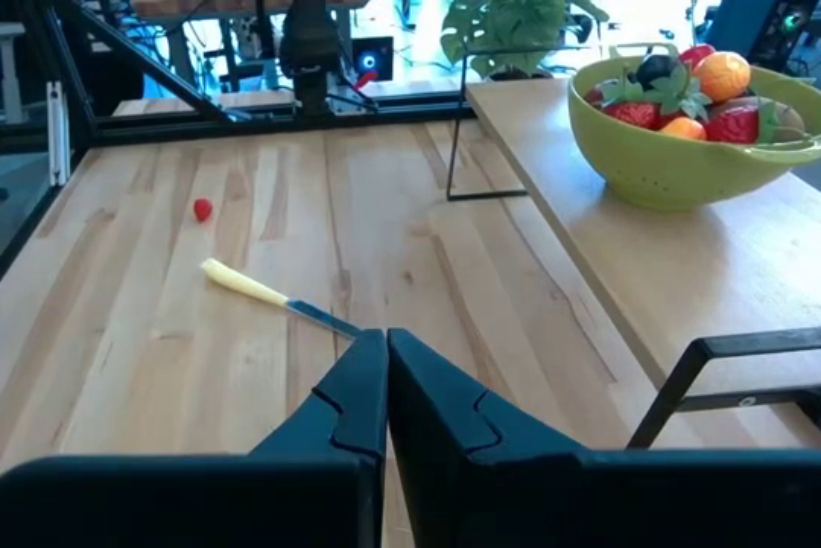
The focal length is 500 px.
How far forward until the jaws are level with the green bowl at (665, 172) (cm)? Roughly is fine. Leave out the unit.
19
For alignment with the knife at (225, 276), is a rightward move of the end effector required? Write 1 for yes and 0 for no.
0
How far must I push the gripper forward so the fingertips line up with the knife at (225, 276) (cm)? Roughly is fine. Leave out the unit.
38
how far the orange fruit at (722, 70) from gripper fingers
Measure in cm. Roughly is fine. Leave out the unit.
31
Is the tool tip left of the green bowl at (665, 172)? Write 1 for yes and 0 for no.
1
From the hand camera, give the green bowl at (665, 172)'s vertical offset from the gripper centerline. Measure in cm. Roughly is fine.
up 1
